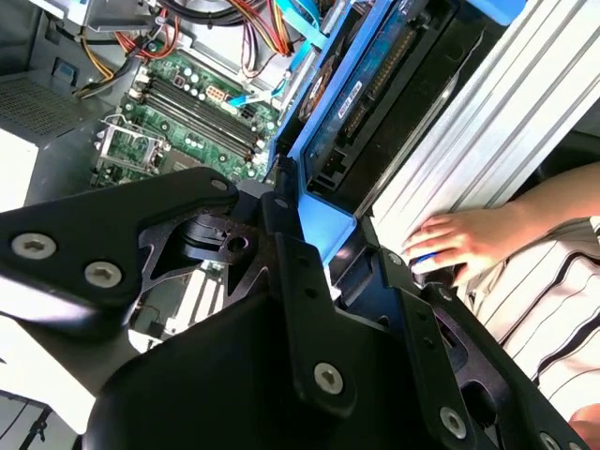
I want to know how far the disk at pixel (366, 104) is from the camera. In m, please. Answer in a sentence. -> The distance from the camera to the disk at pixel (366, 104) comes out to 0.131 m.
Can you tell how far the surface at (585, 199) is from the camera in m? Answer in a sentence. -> Relative to the camera, the surface at (585, 199) sits at a depth of 0.500 m.
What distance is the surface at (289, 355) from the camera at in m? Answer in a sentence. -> The surface at (289, 355) appears at a camera distance of 0.065 m.
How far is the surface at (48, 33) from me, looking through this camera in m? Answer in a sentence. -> The range from the camera to the surface at (48, 33) is 0.396 m.
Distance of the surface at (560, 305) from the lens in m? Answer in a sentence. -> The distance from the camera to the surface at (560, 305) comes out to 0.575 m.
